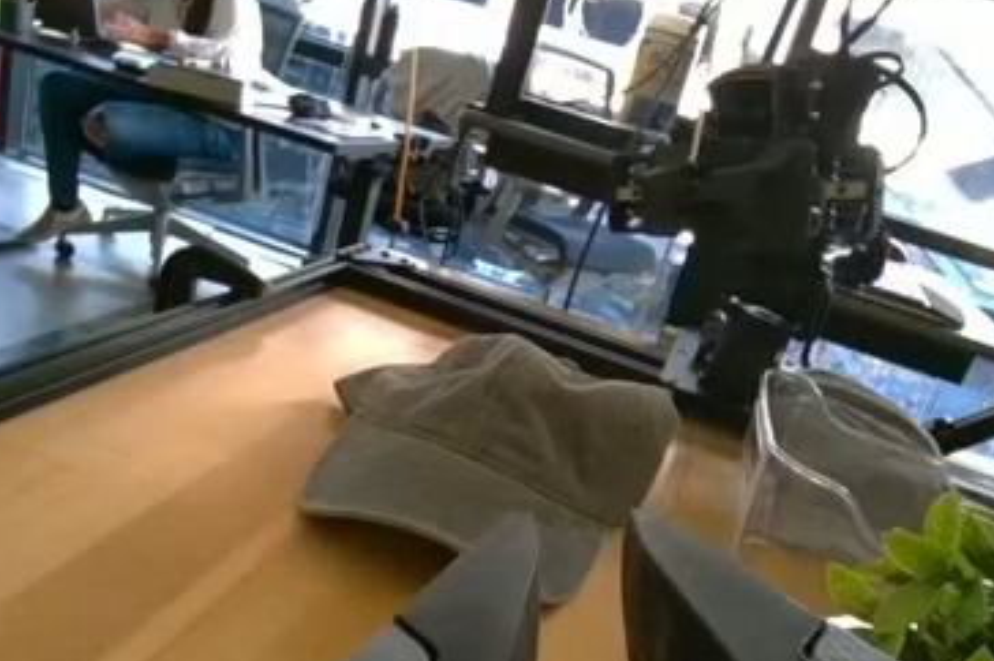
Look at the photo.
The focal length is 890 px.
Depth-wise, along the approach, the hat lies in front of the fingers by 14 inches.
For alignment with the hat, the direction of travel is left.
